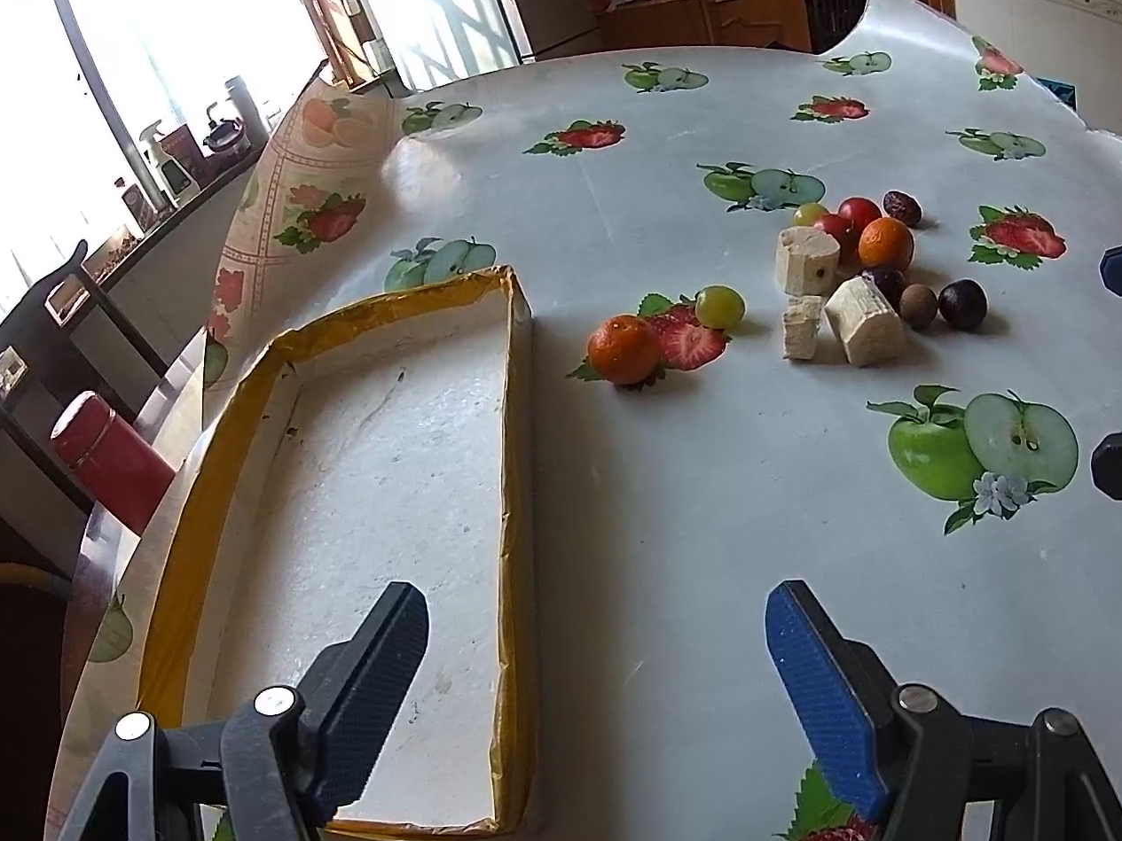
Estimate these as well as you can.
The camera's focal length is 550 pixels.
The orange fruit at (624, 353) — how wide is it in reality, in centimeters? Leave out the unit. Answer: 3.4
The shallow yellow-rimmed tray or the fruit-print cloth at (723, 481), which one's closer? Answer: fruit-print cloth
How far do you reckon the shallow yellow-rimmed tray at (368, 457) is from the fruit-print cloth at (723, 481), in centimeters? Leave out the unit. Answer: 19.4
